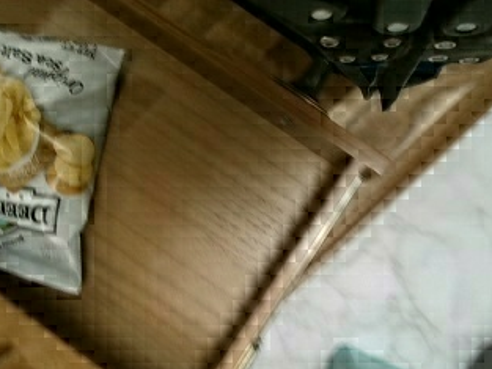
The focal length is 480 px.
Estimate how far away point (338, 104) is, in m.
0.41
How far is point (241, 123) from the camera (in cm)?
39.2
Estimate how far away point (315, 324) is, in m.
0.41
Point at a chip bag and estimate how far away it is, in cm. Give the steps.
Pixel: (25, 143)
Endpoints: (2, 267), (45, 39)
Size in the image = sqrt((45 - 2)^2 + (267 - 39)^2) = 232 px
Real size ≈ 17.1 cm
Depth = focal length * real size / size in the image = 480 * 17.1 / 232 = 35.4 cm
